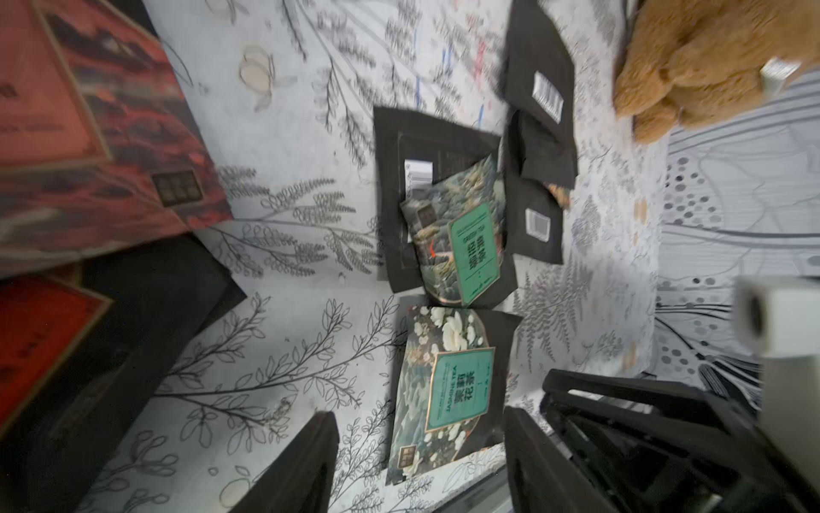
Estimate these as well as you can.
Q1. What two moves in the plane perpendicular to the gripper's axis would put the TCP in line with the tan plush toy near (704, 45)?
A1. 27.2 centimeters right / 13.4 centimeters up

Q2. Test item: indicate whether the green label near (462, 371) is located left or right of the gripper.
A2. Right

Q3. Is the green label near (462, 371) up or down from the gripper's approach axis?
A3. Down

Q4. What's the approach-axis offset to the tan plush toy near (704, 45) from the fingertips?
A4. Around 26.2 centimeters

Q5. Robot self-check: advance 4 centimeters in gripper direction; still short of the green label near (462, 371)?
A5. Yes

